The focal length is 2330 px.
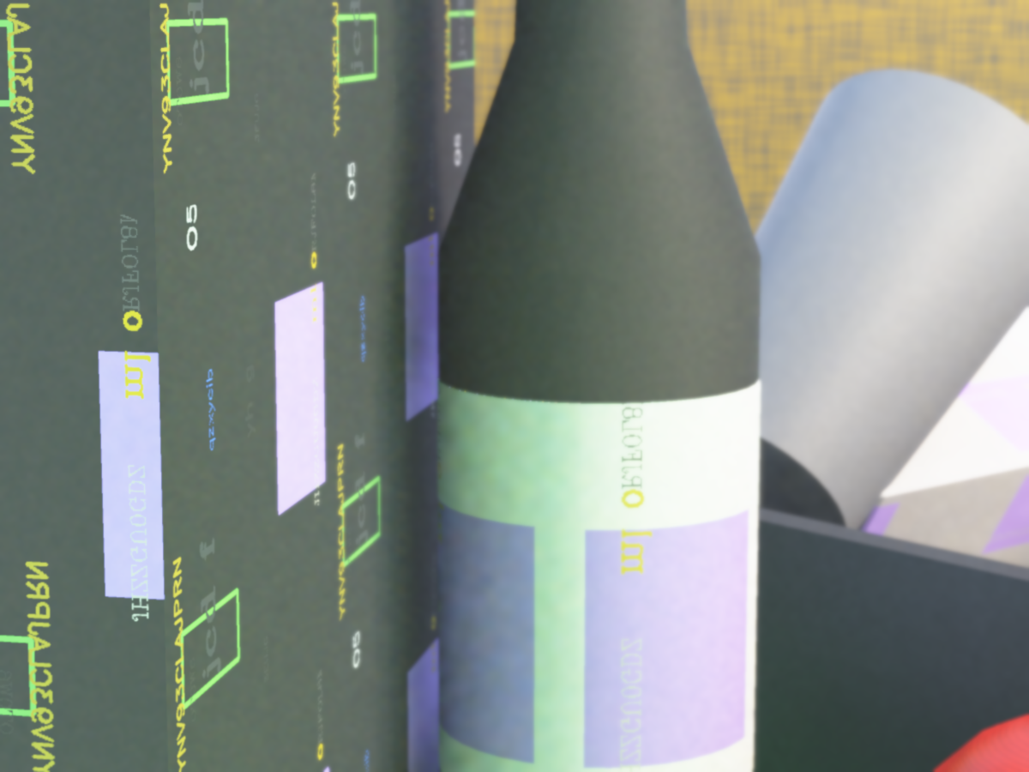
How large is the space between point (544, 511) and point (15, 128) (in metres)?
0.141

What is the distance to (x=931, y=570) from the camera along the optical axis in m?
0.463

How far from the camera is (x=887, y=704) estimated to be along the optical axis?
0.475 metres

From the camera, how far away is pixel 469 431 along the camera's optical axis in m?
0.418

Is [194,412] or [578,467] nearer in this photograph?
[194,412]

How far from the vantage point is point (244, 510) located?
341 millimetres

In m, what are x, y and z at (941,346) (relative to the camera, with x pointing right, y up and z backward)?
(0.105, 0.010, -0.573)

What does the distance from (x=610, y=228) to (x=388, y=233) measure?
0.042 m

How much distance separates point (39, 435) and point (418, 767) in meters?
0.169

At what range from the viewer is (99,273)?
0.991 ft

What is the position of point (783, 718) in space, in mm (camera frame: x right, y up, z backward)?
(58, -71, -497)

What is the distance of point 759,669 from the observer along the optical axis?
50.1 cm

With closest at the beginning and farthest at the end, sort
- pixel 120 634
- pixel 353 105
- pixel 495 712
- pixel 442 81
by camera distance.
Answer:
pixel 120 634
pixel 353 105
pixel 495 712
pixel 442 81

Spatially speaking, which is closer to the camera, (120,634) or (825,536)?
(120,634)

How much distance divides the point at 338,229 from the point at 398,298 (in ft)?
0.143

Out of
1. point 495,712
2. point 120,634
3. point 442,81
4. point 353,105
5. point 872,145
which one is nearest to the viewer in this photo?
point 120,634

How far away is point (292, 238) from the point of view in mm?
360

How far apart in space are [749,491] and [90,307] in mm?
160

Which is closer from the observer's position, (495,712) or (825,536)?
(495,712)

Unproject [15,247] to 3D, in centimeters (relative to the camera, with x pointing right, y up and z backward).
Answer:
(-6.5, 1.8, -30.4)

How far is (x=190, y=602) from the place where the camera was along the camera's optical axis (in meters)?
0.318

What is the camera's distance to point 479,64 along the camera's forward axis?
38.10 inches

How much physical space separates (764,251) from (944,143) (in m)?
0.052
